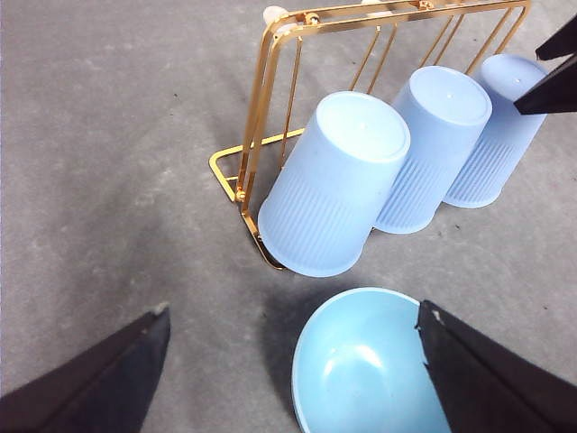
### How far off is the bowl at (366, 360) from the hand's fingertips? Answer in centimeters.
Roughly 20.1 cm.

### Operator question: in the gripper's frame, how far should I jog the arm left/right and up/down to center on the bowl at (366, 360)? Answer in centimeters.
Right by 5.1 cm, down by 13.4 cm.

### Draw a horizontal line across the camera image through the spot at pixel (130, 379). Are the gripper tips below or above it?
Above.

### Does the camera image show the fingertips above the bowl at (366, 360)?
Yes.

